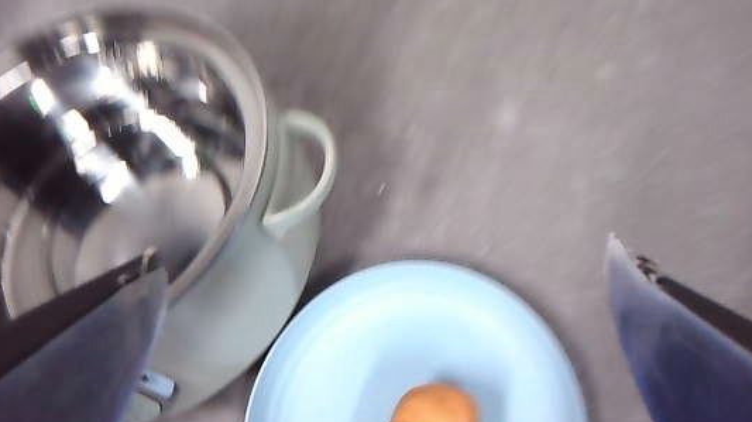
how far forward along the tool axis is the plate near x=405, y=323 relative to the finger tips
0.233 metres

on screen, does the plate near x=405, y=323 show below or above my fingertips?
below

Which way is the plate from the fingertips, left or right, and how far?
right 0.010 metres

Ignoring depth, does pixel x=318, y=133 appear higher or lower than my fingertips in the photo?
higher

